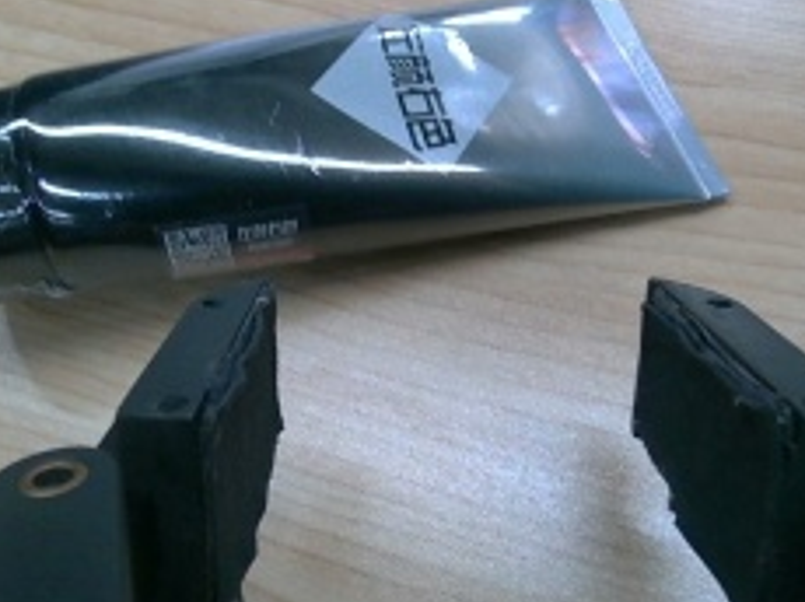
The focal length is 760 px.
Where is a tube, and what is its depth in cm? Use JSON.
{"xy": [253, 152], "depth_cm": 13.2}
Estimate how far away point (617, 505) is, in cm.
12.4
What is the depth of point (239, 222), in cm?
13.2
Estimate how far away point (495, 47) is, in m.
0.150
